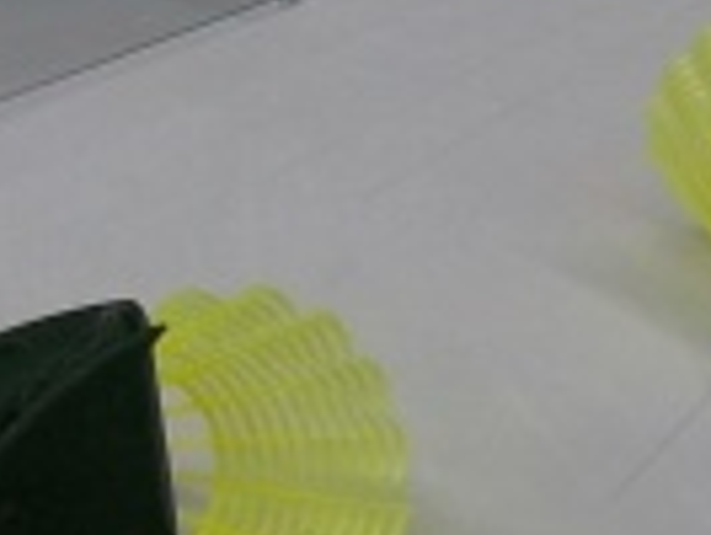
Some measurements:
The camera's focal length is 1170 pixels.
(1) Which one is farther, camera-wise: pixel x=18, y=45 or pixel x=446, y=334?
[A] pixel x=446, y=334 [B] pixel x=18, y=45
Solution: B
(2) Which one is farther, camera-wise: pixel x=419, y=446 or pixel x=483, y=275?
[A] pixel x=419, y=446 [B] pixel x=483, y=275
Solution: B
(3) Which one is farther, camera-wise: pixel x=296, y=500 or pixel x=376, y=24?
[A] pixel x=376, y=24 [B] pixel x=296, y=500
Solution: A
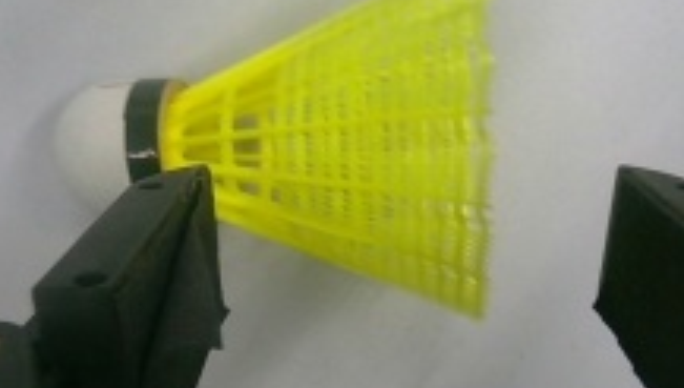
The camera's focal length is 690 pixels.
(4) Which one is farther, camera-wise: pixel x=64, y=80 or pixel x=631, y=225?
[A] pixel x=64, y=80 [B] pixel x=631, y=225
Solution: A
(5) Which one is farther, camera-wise: pixel x=275, y=329 or pixel x=146, y=260?
[A] pixel x=146, y=260 [B] pixel x=275, y=329
Solution: B
(6) Which one is farther, camera-wise: pixel x=7, y=386 or pixel x=256, y=386?
[A] pixel x=7, y=386 [B] pixel x=256, y=386
Solution: B
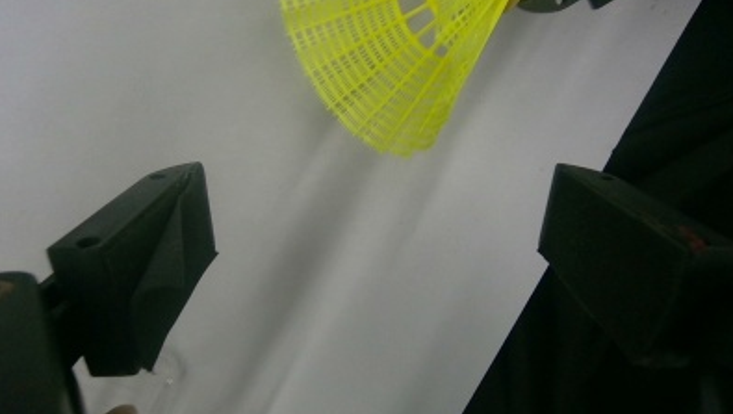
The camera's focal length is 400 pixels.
(7) Which one is farther, camera-wise: pixel x=631, y=312 or pixel x=247, y=51?
[A] pixel x=247, y=51 [B] pixel x=631, y=312
Solution: A
(8) Which one is farther, camera-wise: pixel x=162, y=28 or pixel x=694, y=232?
[A] pixel x=162, y=28 [B] pixel x=694, y=232
Solution: A
(9) Which one is farther, camera-wise: pixel x=71, y=244 or pixel x=349, y=227?
[A] pixel x=349, y=227 [B] pixel x=71, y=244
Solution: A
